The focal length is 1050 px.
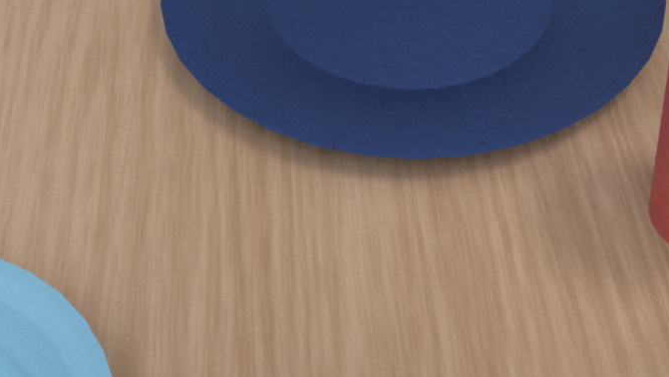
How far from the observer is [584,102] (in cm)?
49.4

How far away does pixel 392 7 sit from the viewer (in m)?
0.56

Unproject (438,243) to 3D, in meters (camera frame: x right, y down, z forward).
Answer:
(0.045, 0.024, 0.457)

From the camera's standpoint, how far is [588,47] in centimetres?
52.3

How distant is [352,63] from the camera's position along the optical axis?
20.86 inches

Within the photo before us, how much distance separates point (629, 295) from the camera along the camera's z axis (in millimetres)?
436

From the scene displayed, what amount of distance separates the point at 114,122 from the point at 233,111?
2.30 inches

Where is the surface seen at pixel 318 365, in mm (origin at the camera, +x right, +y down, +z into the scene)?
(-6, 70, 418)

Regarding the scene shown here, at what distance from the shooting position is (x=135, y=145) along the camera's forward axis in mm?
502

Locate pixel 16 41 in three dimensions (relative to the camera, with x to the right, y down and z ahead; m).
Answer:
(-0.167, -0.077, 0.554)

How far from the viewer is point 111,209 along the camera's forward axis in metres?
0.47

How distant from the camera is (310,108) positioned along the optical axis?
49.8 cm

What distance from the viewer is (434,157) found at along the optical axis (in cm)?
47.2
